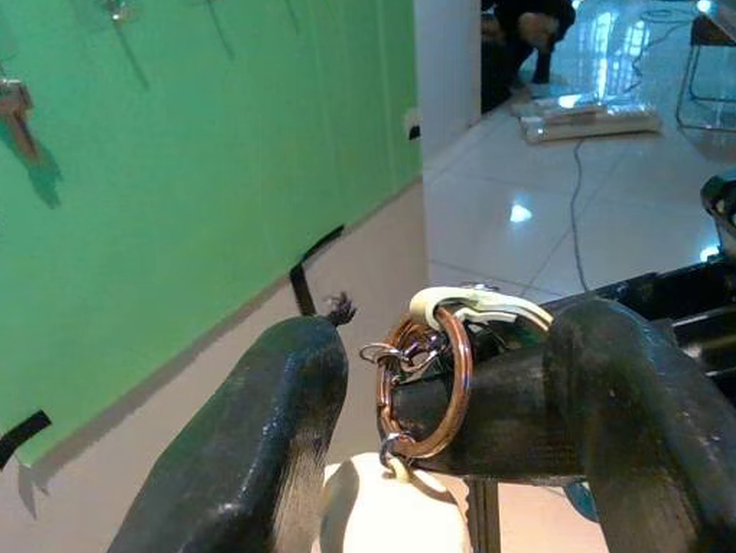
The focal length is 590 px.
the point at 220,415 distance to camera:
6.9 cm
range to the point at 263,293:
62.4 cm
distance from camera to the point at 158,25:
44.8 cm
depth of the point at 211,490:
5.9 cm
